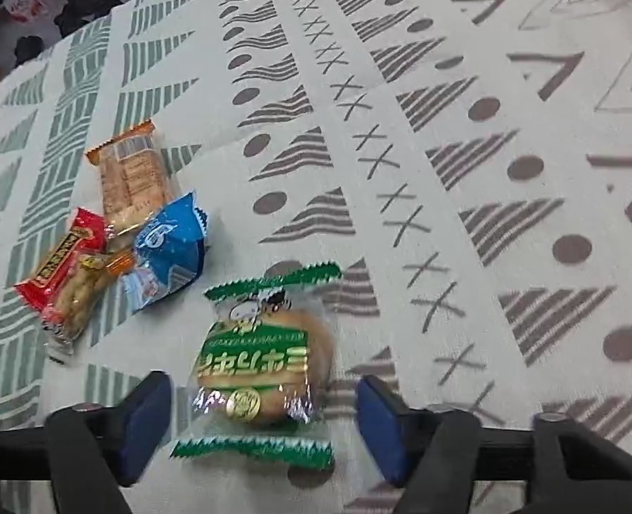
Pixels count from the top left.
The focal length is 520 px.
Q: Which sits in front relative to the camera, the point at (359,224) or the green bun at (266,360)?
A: the green bun at (266,360)
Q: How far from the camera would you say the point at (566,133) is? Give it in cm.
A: roughly 22.6 centimeters
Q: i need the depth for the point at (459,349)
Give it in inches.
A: roughly 7.4 inches
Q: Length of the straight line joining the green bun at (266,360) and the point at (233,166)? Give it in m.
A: roughly 0.162 meters
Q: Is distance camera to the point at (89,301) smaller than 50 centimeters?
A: yes
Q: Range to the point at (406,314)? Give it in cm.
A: roughly 20.4 centimeters
